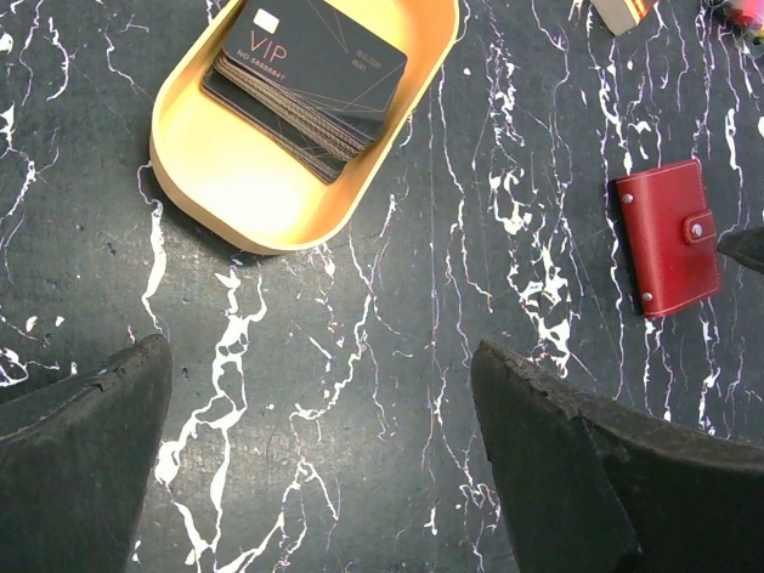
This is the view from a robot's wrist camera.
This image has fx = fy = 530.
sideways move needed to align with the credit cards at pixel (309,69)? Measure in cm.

0.7 cm to the left

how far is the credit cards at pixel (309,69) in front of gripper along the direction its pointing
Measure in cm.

16.7 cm

